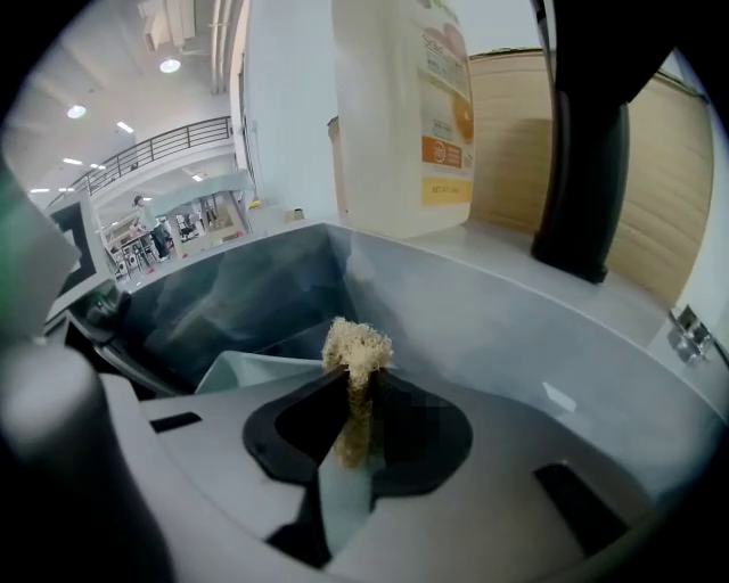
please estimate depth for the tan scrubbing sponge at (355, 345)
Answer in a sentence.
The distance from the camera to the tan scrubbing sponge at (355, 345) is 11.5 centimetres.
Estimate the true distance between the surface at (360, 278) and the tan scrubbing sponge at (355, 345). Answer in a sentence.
The Euclidean distance from the surface at (360, 278) to the tan scrubbing sponge at (355, 345) measures 6.9 centimetres.
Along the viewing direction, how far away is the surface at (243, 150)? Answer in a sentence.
The estimated depth of the surface at (243, 150) from the camera is 315.2 centimetres.
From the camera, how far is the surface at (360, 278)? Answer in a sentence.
The camera is separated from the surface at (360, 278) by 16.4 centimetres.
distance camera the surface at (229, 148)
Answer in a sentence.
From where the picture was taken, the surface at (229, 148) is about 333.1 centimetres away.
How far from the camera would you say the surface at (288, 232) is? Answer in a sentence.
In camera coordinates, the surface at (288, 232) has a depth of 16.5 centimetres.
